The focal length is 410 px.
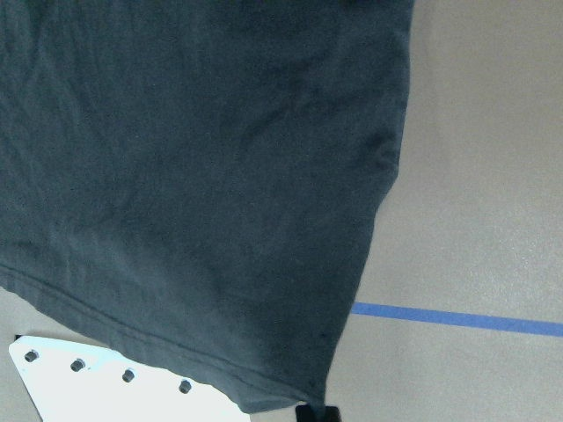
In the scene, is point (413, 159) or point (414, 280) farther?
point (414, 280)

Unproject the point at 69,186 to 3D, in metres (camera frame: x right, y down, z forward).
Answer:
(-0.161, -0.017, 0.307)

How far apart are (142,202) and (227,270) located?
0.08 meters

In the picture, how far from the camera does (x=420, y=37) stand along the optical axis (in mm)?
203

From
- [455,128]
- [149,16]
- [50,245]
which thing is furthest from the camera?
[50,245]

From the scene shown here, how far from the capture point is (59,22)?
0.26m

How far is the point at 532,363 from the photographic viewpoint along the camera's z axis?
256mm

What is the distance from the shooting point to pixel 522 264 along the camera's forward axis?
0.23 metres

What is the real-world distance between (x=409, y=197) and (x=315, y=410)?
0.13 m

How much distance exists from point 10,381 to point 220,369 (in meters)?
0.35

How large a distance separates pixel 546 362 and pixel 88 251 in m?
0.32

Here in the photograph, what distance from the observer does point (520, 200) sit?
220 millimetres

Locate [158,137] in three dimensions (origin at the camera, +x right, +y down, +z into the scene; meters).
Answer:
(-0.082, -0.048, 0.270)

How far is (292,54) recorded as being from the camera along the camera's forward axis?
0.721 ft

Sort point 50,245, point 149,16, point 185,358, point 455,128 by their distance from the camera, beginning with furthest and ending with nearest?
point 50,245, point 185,358, point 149,16, point 455,128

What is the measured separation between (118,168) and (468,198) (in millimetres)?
230

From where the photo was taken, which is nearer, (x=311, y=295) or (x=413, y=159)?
(x=413, y=159)

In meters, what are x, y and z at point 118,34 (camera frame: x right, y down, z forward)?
(-0.101, -0.107, 0.249)

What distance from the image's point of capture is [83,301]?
31.4 centimetres

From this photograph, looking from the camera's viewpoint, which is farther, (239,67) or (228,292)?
(228,292)

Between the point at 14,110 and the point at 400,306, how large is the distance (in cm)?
31.0

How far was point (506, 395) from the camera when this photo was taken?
10.70 inches

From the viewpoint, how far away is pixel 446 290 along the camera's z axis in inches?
10.01
